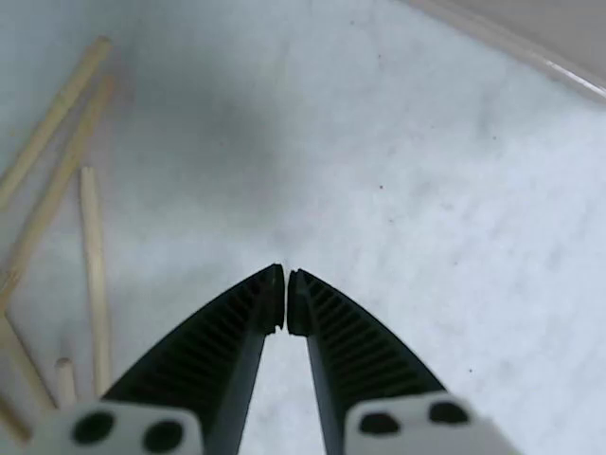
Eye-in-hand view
1. Say how far the surface at (475, 52) is from the surface at (445, 310). Give it in inches. Leave out the unit.
3.6
2. Let me know the depth of the surface at (445, 310). Give it in inches. Leave out the unit.
6.2
3. What's the distance to the surface at (76, 308) from the camera position? Give it in inches. Leave out the unit.
6.3
4. the surface at (59, 266) vs the surface at (156, 366), which is further away
surface at (59, 266)
5. Find the distance between the surface at (574, 103) and the camera. Give it in inches. Leave out the unit.
5.8
6. the depth at the surface at (99, 83)? Give it in inches. Leave out the unit.
5.8
7. I need the actual distance from the surface at (59, 266) to the surface at (99, 83), not the on-screen one. Give it in inches. Leave out the unit.
2.7
